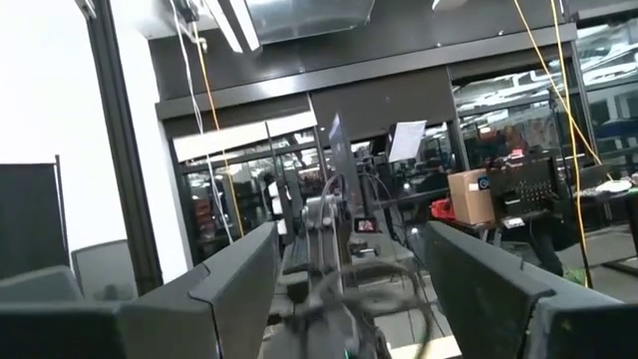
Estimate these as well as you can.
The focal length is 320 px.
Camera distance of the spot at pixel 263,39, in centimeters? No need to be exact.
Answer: 327 centimeters
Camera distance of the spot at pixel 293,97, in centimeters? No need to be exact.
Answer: 357 centimeters
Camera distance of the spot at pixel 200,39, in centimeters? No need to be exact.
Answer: 352 centimeters
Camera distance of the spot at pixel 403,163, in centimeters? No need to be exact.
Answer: 364 centimeters
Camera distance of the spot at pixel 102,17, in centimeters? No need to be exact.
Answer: 60 centimeters
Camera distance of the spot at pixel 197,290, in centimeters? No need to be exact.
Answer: 6 centimeters
